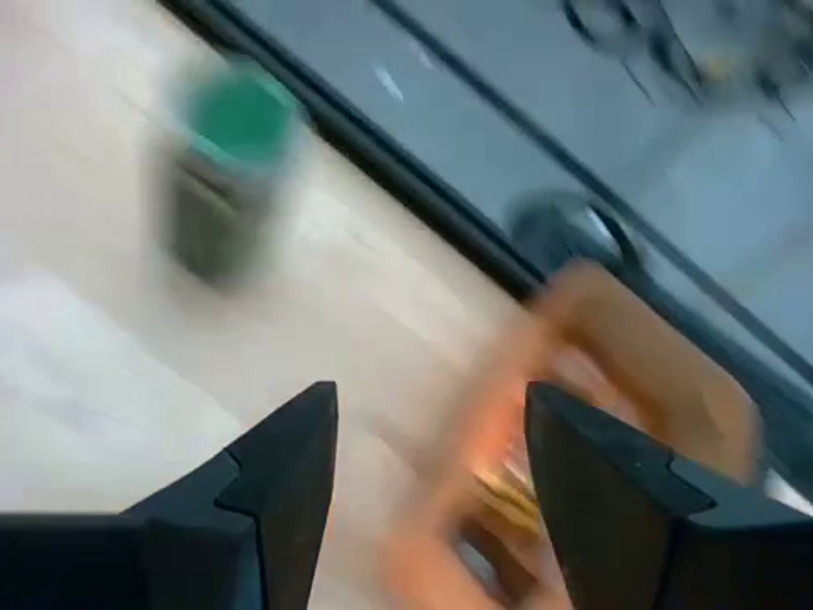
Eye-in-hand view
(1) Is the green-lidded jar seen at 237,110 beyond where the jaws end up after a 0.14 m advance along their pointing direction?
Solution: No
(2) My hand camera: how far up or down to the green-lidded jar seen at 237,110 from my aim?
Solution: 0.053 m up
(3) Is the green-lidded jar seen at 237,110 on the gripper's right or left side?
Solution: Left
